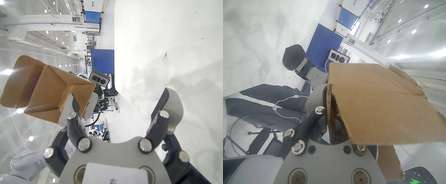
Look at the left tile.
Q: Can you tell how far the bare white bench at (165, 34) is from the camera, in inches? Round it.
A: 8 inches
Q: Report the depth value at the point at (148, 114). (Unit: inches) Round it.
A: 11 inches
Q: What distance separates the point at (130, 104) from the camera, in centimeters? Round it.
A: 40 centimeters
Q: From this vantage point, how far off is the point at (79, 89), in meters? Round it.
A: 0.14 meters
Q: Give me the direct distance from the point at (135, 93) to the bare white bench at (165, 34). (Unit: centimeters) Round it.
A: 21 centimeters
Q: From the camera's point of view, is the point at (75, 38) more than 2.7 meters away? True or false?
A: true
